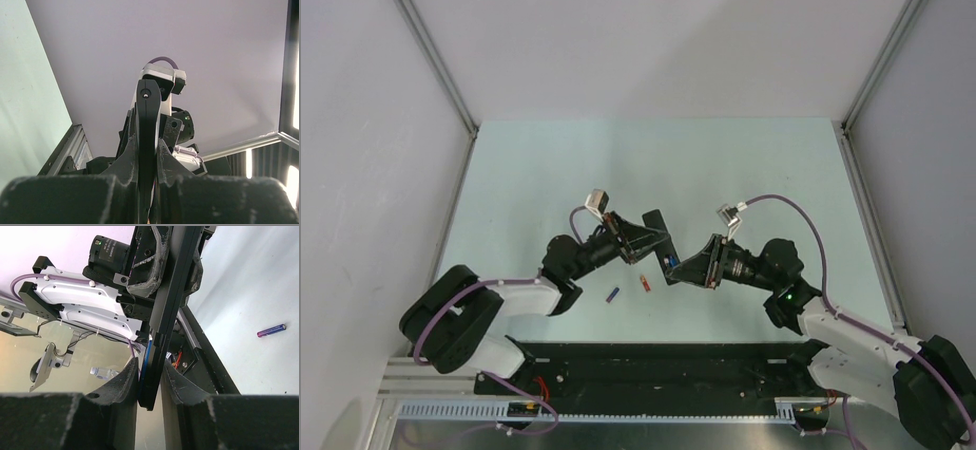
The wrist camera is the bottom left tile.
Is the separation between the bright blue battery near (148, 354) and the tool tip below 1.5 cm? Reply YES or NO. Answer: NO
